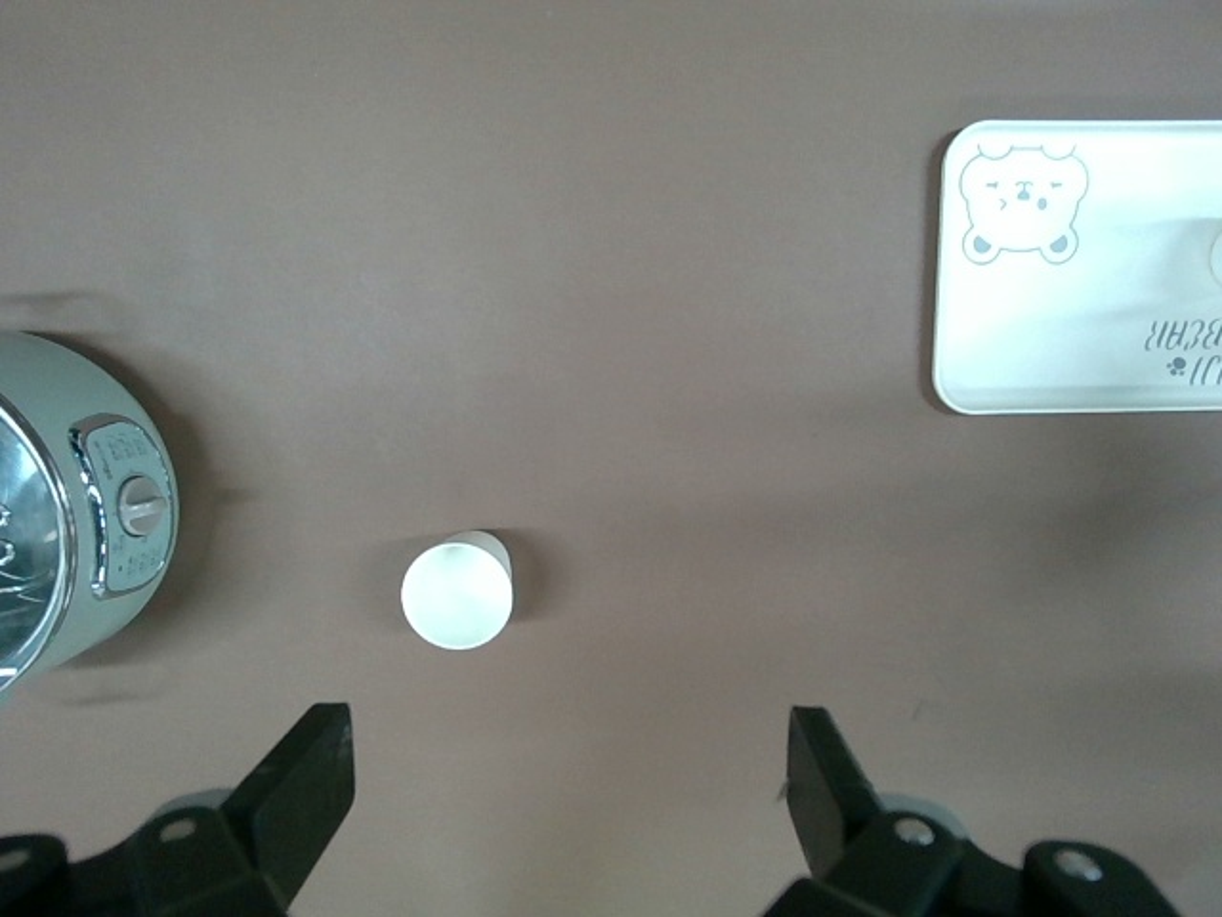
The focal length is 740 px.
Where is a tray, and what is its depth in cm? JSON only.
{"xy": [1079, 243], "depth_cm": 57.7}
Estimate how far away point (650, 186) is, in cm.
55.8
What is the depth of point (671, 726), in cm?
62.2
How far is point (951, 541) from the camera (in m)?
0.61
